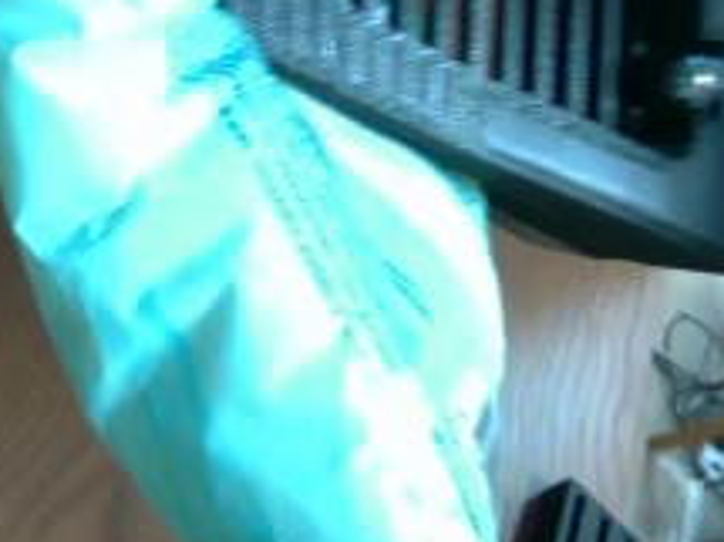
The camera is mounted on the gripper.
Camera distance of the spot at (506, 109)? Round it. Approx. 0.13 meters
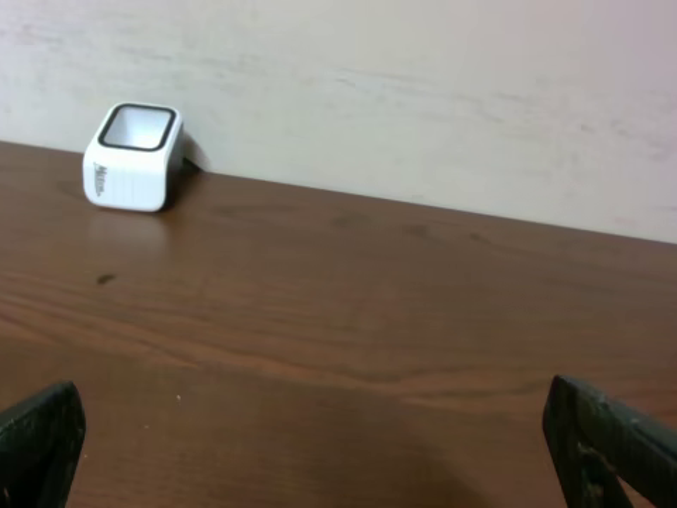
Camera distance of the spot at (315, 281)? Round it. Approx. 0.43 meters
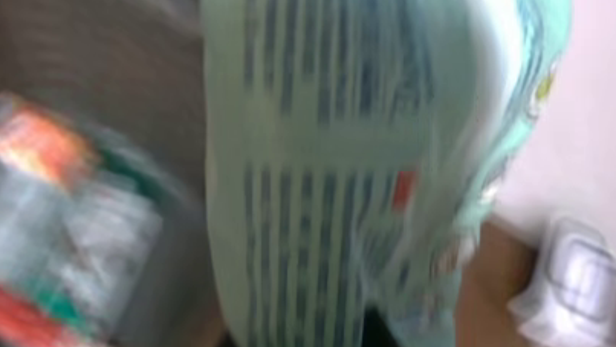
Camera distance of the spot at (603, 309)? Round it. Approx. 0.58 meters
